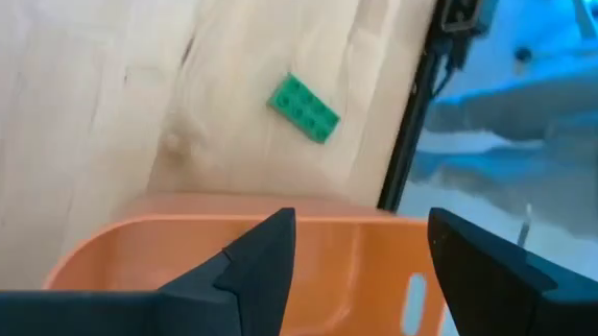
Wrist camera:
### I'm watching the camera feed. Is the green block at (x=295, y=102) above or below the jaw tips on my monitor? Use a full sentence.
In the shot, the green block at (x=295, y=102) is above the jaw tips.

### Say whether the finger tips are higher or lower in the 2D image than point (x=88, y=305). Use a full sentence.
The finger tips are higher in the 2D image.

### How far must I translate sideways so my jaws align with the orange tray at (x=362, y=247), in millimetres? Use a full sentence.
To line the gripper up with the orange tray at (x=362, y=247), it needs to move 29 mm right.

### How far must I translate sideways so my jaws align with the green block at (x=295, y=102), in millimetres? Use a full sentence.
To line the gripper up with the green block at (x=295, y=102), it needs to move 44 mm left.

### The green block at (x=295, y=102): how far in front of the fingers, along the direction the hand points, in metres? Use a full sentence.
Ignoring sideways offset, the green block at (x=295, y=102) is ahead of the fingertips along the tool axis by 0.255 m.

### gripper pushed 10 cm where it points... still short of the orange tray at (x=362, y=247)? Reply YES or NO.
YES.

